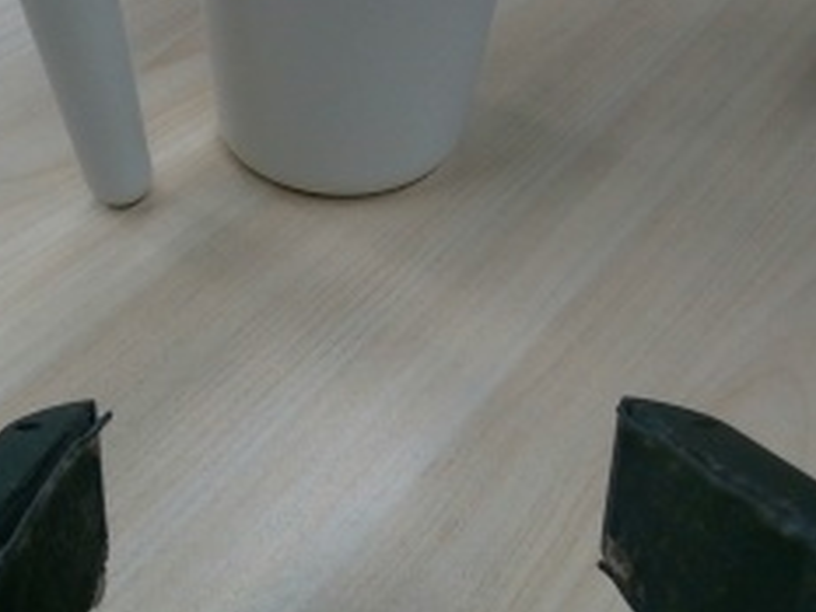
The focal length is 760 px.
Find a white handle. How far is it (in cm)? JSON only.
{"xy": [99, 85], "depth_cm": 17.0}
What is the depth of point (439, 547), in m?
0.145
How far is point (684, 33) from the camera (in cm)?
24.8
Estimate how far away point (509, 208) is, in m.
0.200
